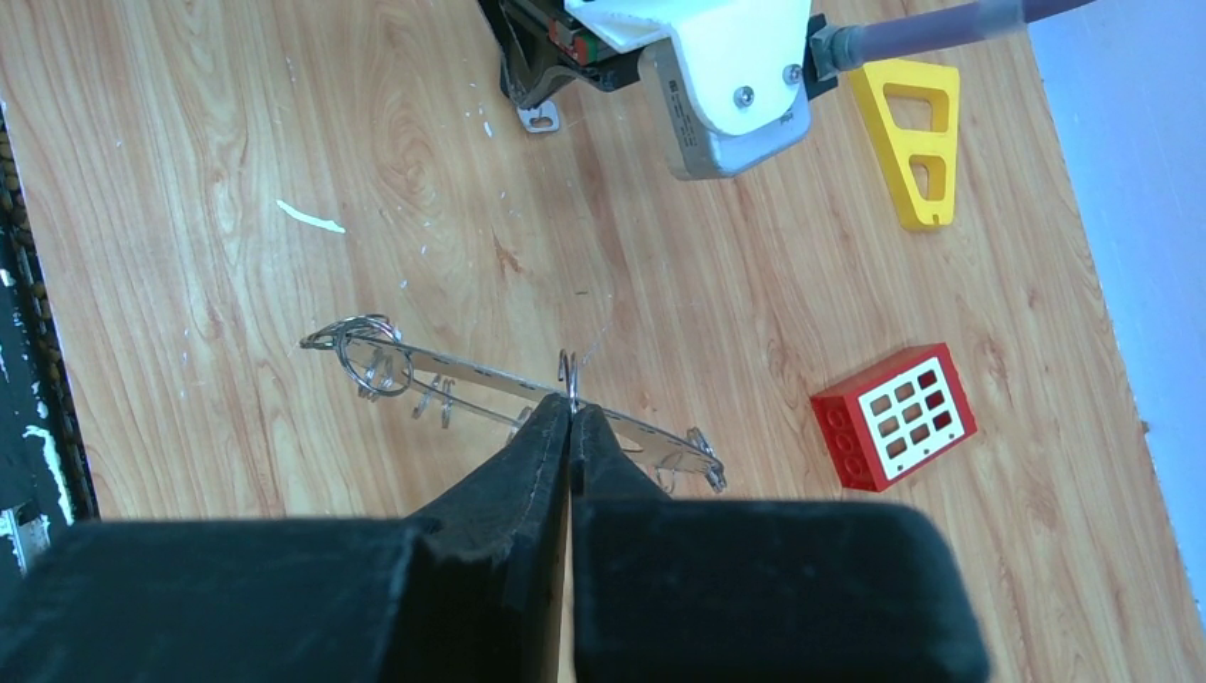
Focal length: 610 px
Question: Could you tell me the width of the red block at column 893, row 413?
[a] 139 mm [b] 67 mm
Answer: [b]

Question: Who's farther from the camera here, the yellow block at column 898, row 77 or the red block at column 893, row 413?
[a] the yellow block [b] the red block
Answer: [a]

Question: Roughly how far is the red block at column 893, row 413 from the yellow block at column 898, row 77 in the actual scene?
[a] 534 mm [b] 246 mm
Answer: [b]

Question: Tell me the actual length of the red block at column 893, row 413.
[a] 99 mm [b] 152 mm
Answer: [a]

